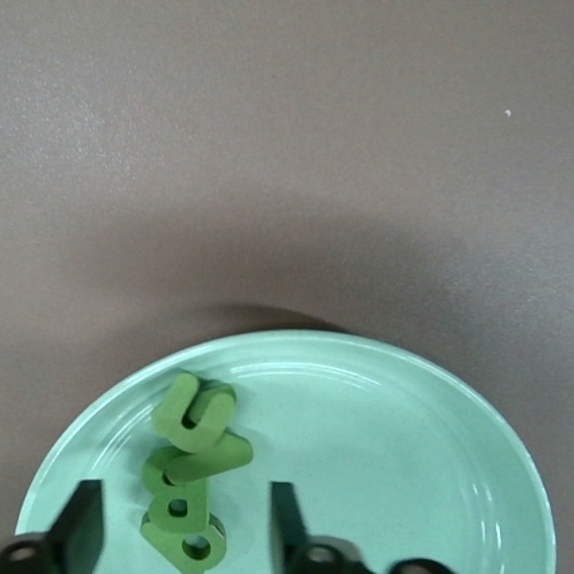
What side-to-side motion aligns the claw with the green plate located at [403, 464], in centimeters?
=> right by 8.3 cm
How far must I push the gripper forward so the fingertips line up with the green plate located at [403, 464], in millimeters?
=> 41 mm
